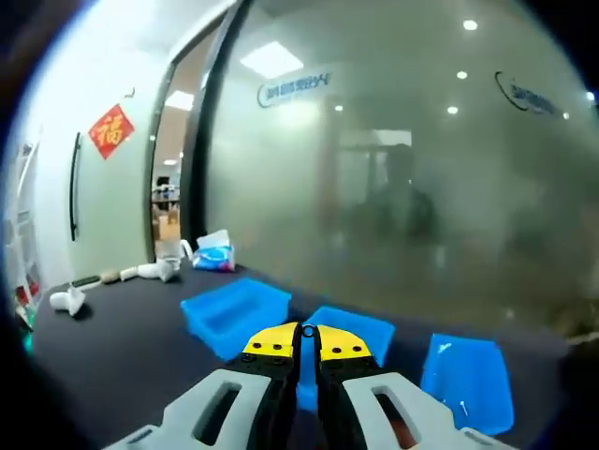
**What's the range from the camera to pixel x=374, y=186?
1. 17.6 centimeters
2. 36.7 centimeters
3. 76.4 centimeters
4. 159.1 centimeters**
2.

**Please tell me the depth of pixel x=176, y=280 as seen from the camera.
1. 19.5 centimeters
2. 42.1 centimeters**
2.

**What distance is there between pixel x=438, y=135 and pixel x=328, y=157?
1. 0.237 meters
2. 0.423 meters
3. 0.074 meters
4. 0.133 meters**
1.

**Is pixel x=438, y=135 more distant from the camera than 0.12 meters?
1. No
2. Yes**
2.

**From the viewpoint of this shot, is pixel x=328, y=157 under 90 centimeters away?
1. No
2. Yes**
2.

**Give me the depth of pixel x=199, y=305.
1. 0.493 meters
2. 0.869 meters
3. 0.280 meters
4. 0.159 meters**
3.

